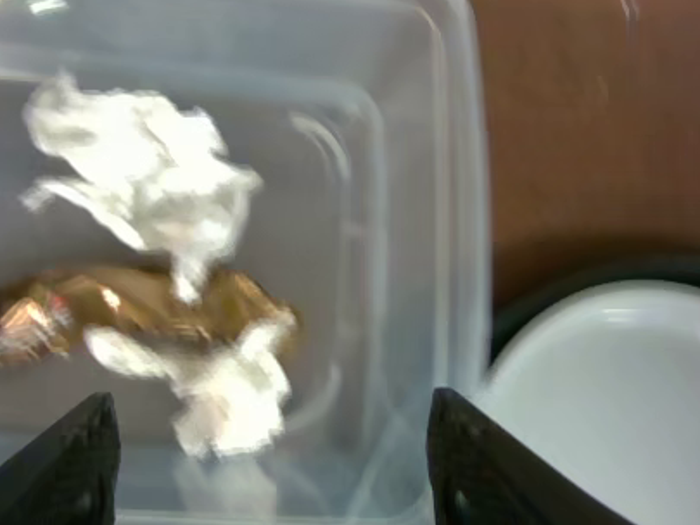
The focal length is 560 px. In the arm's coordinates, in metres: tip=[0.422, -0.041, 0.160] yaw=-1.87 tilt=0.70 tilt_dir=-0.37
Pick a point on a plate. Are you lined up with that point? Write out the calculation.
Plate: pixel (654, 391)
Going straight down, the gripper lands at: (254, 387)
Error right in the picture ≈ 0.192 m
Error up in the picture ≈ -0.004 m
Picture right, in the arm's axes = (cos(yaw), sin(yaw)) = (cos(-1.87), sin(-1.87)) = (-0.295, -0.956)
Picture up, in the arm's axes = (-sin(yaw), cos(yaw)) = (0.956, -0.295)
Move = error right × picture right + error up × picture up = 0.192 × (-0.295, -0.956) + (-0.004) × (0.956, -0.295) = (-0.060, -0.182) m
Goal = tip + move = (0.422, -0.041) + (-0.060, -0.182) = (0.362, -0.223) m
Length of the move = √((-0.060)² + (-0.182)²) = 0.192 m
Lined up (within 0.02 m)? 0.192 ≥ 0.02, so no
